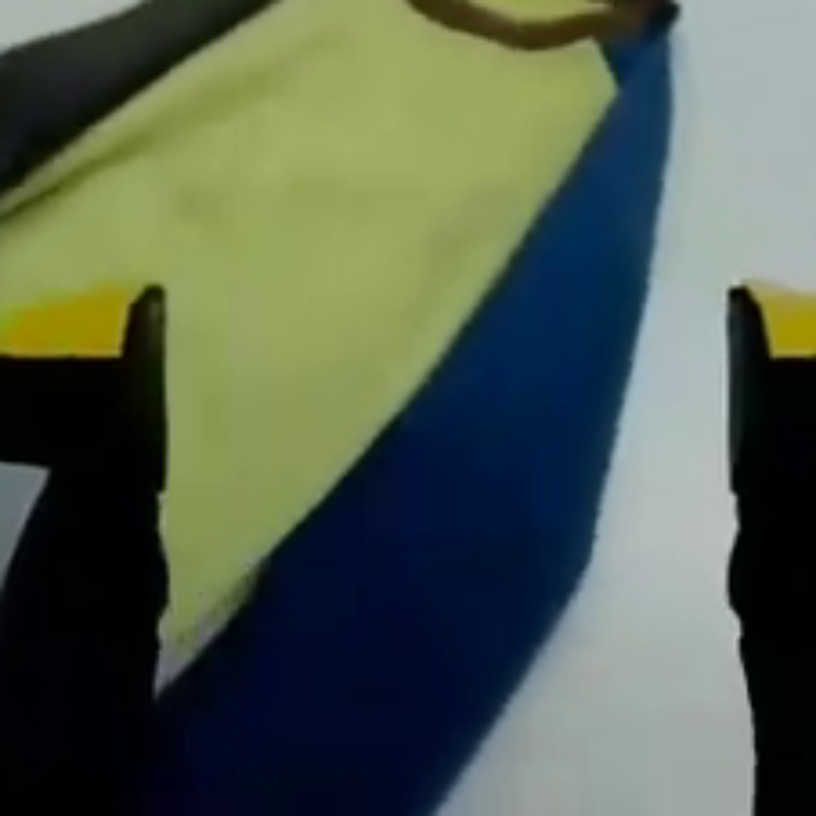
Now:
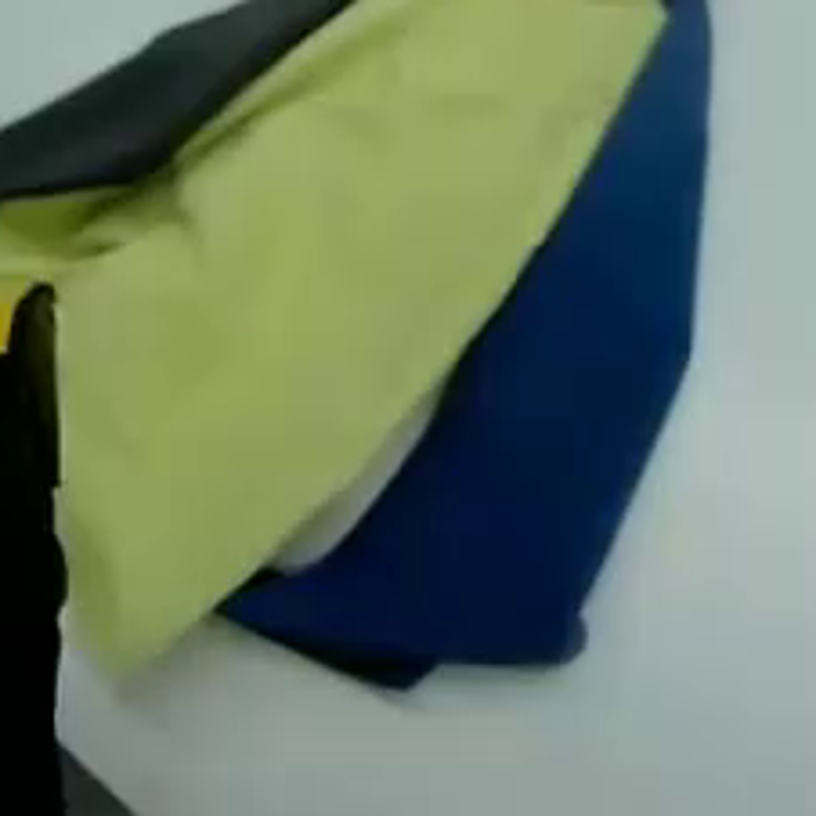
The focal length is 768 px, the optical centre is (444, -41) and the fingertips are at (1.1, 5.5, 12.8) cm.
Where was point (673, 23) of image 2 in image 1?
[626, 92]
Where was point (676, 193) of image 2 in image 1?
[612, 310]
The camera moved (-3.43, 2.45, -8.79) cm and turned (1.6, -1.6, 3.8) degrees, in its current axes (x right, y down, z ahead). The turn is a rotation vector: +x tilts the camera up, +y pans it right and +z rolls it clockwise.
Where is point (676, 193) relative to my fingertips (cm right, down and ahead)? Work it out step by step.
In image 1: (612, 310)
Lens distortion: too large to triangulate
Depth ≈ 29.0 cm
Right of the camera ≈ 9.4 cm
Down from the camera ≈ 9.5 cm
Offset = (right, down, depth) - fingertips = (9.4, 9.5, 29.0) - (1.1, 5.5, 12.8) = (8.3, 4.0, 16.2) cm
Would closing now pinch that exact spot? no
